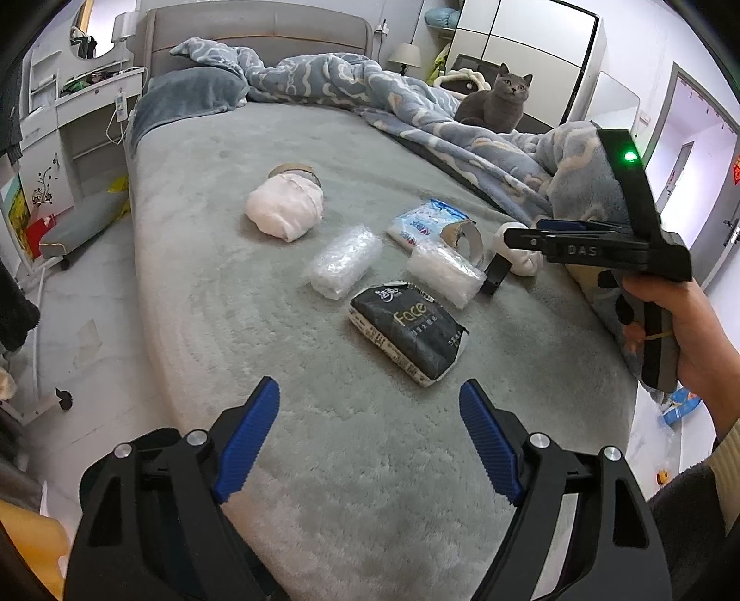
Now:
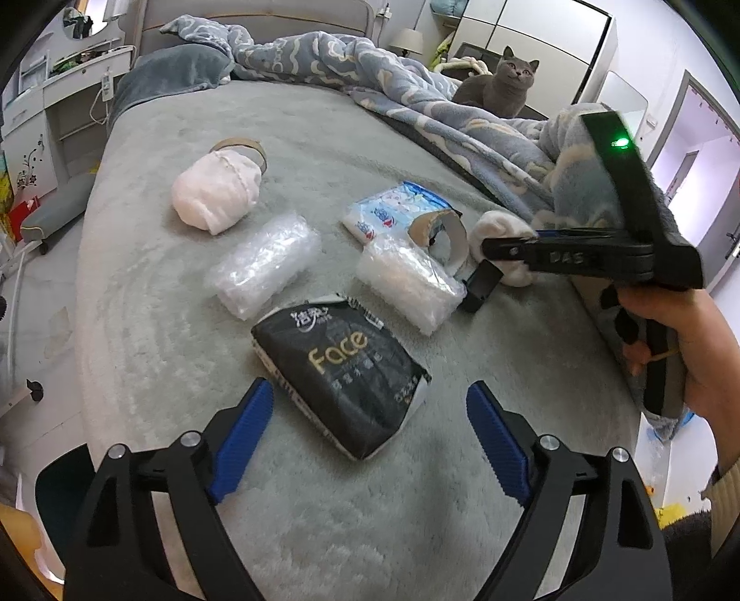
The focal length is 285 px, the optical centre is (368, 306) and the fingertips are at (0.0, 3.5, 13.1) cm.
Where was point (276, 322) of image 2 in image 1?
[367, 296]
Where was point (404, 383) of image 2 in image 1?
[453, 334]
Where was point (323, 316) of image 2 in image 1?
[396, 293]
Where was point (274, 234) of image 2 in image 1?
[352, 238]
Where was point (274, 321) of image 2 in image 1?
[365, 296]
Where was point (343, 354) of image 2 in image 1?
[413, 315]
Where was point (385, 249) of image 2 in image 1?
[428, 249]
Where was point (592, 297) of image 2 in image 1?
[589, 283]
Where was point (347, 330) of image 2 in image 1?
[413, 301]
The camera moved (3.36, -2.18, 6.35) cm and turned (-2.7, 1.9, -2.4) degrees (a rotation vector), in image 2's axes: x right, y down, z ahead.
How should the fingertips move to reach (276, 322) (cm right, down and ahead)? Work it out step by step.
Match in image 1: (367, 296)
Lens distortion: small
Without the rotation = (367, 296) rotated by (2.7, -1.9, 2.4) degrees = (358, 282)
Disparity in x = 358 - 276 = 82 px
Pixels from centre = 358 - 368 = -10 px
Depth = (focal length × move right - pixels from centre × move ahead) / disparity = (285 × 3.36 - (-10) × 6.35) / 82 = (957.6 - (-63.5)) / 82 = 1021.1 / 82 = 12.5 cm
Right of the camera = (x - centre x) × depth / focal length = (276 - 368) × 12.5 / 285 = -4.0 cm
Down from the camera = (y - centre y) × depth / focal length = (322 - 306) × 12.5 / 285 = 0.7 cm
From the fingertips = (right, down, depth) - fingertips = (-4.0, 0.7, 12.5) - (0.0, 3.5, 13.1) = (-4.0, -2.8, -0.6) cm
Between the fingers? no
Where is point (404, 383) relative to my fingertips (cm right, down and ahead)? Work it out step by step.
Match in image 1: (453, 334)
Lens distortion: small
Without the rotation = (453, 334) rotated by (2.7, -1.9, 2.4) degrees = (442, 324)
Disparity in y = 324 - 383 = -59 px
Pixels from centre = 324 - 306 = 18 px
Depth = (focal length × move down - pixels from centre × move ahead) / disparity = (285 × (-2.18) - 18 × 6.35) / (-59) = (-621.3 - 114.3) / (-59) = -735.6 / (-59) = 12.5 cm
Right of the camera ≈ 1.7 cm
Down from the camera ≈ 3.5 cm
From the fingertips = (right, down, depth) - fingertips = (1.7, 3.5, 12.5) - (0.0, 3.5, 13.1) = (1.7, 0.0, -0.6) cm
Between the fingers? yes
